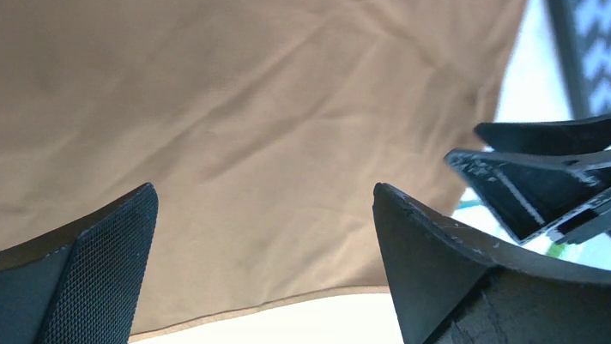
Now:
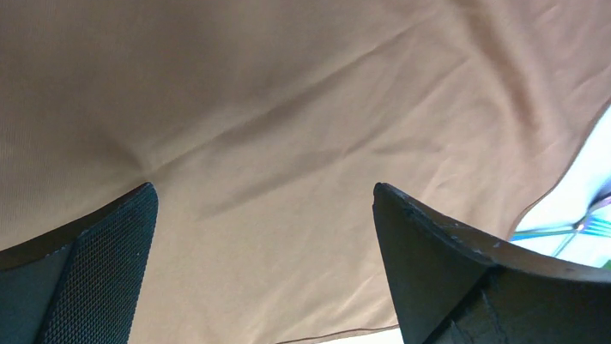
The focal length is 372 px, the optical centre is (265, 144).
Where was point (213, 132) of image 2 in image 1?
[204, 110]
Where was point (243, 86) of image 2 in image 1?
[219, 74]
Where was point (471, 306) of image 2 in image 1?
on the gripper
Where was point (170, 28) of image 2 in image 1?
[166, 41]
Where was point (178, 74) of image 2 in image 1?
[175, 70]
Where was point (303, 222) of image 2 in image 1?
[284, 179]
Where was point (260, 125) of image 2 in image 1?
[236, 102]
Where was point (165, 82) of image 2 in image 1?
[167, 77]
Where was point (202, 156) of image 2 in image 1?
[199, 129]
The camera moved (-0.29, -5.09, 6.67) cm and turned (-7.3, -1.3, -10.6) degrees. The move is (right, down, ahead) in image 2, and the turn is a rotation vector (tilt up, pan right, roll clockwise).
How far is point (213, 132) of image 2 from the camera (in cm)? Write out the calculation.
Same point in image 1: (204, 110)
Lens distortion: small
Corrected for the turn = (204, 110) rotated by (7.3, 1.3, 10.6) degrees = (223, 52)
Parallax in y = 52 - 132 = -80 px
Pixels from centre = 52 - 144 = -92 px
Depth = (focal length * move down - pixels from centre * move ahead) / parallax = (372 * (-5.09) - (-92) * 6.67) / (-80) = (-1893.48 - (-613.64)) / (-80) = -1279.84 / (-80) = 16.0 cm
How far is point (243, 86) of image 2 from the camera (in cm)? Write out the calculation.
Same point in image 1: (219, 74)
Lens distortion: small
Corrected for the turn = (219, 74) rotated by (7.3, 1.3, 10.6) degrees = (245, 17)
Parallax in y = 17 - 86 = -69 px
Pixels from centre = 17 - 144 = -127 px
Depth = (focal length * move down - pixels from centre * move ahead) / parallax = (372 * (-5.09) - (-127) * 6.67) / (-69) = (-1893.48 - (-847.09)) / (-69) = -1046.39 / (-69) = 15.2 cm
